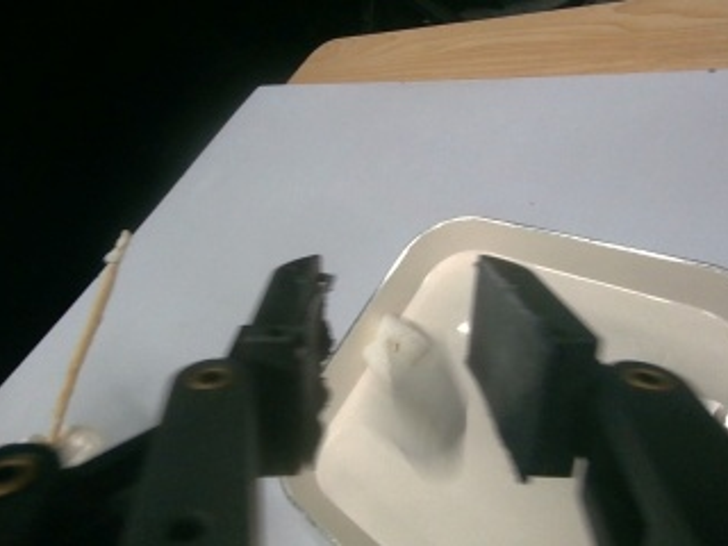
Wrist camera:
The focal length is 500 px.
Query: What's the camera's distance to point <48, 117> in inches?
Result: 29.2 inches
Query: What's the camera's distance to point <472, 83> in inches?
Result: 12.9 inches
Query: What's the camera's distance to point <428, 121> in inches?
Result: 12.9 inches
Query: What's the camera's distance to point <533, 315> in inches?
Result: 3.2 inches
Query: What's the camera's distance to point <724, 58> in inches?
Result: 10.2 inches
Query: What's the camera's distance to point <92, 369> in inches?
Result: 14.1 inches
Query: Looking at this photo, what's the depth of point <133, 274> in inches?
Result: 16.2 inches
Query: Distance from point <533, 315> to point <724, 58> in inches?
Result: 10.4 inches
